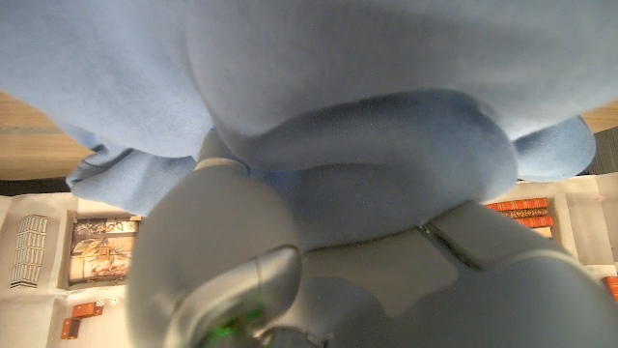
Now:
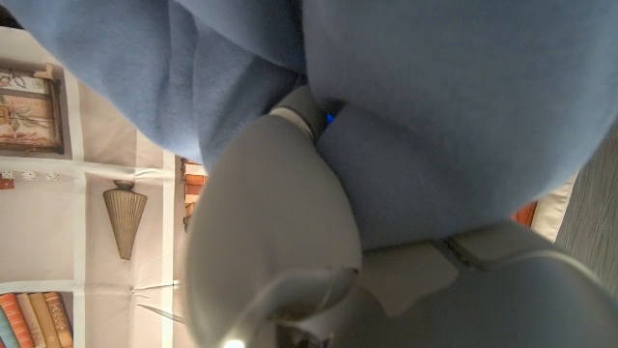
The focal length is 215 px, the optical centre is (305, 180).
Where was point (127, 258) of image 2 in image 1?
out of view
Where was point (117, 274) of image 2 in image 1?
out of view
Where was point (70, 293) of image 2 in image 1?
out of view
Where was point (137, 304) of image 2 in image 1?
out of view
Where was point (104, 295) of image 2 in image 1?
out of view
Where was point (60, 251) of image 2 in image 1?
out of view
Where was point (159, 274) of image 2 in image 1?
out of view
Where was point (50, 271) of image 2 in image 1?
out of view
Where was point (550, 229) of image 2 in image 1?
out of view
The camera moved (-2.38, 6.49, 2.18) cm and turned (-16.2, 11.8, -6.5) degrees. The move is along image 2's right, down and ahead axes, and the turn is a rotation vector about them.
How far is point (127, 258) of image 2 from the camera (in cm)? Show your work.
Same point in image 1: out of view, so can't triangulate
Estimated depth ≈ 40.5 cm
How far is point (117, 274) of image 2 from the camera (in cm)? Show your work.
Same point in image 1: out of view, so can't triangulate
Estimated depth ≈ 40.6 cm
